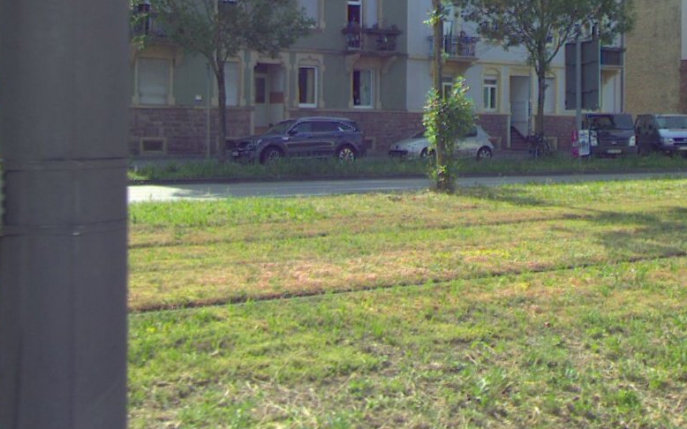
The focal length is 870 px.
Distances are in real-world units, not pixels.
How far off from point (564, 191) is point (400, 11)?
26.6 meters

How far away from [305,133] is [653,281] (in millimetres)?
22918

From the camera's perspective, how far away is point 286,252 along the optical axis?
26.2 feet

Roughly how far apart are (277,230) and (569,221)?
141 inches

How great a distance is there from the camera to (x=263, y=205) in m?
12.2

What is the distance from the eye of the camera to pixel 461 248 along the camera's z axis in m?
8.49

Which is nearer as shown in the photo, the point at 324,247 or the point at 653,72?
the point at 324,247

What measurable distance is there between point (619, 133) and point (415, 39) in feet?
38.2

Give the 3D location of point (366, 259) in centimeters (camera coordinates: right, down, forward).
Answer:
(21, 37, 792)

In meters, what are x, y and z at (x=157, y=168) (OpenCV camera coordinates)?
(-5.15, -1.27, 24.22)

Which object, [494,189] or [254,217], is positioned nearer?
[254,217]

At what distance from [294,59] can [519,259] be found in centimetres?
3110

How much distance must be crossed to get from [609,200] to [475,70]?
3048 centimetres

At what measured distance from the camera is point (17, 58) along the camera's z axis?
6.32 ft

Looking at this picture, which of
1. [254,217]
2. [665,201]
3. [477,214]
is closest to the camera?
[254,217]

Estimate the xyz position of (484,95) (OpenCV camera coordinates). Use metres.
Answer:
(7.14, -5.80, 43.54)

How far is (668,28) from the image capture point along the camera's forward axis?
168 ft

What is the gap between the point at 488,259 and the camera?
7863 millimetres

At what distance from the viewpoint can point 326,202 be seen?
12.6 metres

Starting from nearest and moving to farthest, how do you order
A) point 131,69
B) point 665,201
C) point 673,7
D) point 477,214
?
point 477,214, point 665,201, point 131,69, point 673,7

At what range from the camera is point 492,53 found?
1695 inches

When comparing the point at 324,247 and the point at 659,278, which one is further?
the point at 324,247

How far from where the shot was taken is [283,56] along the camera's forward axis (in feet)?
123
